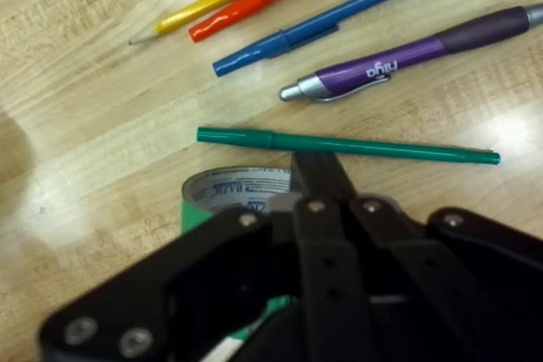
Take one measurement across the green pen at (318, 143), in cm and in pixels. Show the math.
Real size ≈ 15.5 cm
Opposite edges: (196, 133), (500, 160)
Apparent size = √((500 - 196)² + (160 - 133)²) = 305 px
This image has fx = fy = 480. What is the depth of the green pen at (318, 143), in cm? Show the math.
Depth = focal length · real size / apparent size = 480 · 15.5 / 305 = 24.4 cm
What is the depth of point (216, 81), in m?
0.26
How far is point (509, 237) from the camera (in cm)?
11.3
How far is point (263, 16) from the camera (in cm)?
24.6
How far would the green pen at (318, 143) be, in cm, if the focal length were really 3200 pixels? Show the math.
Depth = focal length · real size / apparent size = 3200 · 15.5 / 305 = 162.6 cm
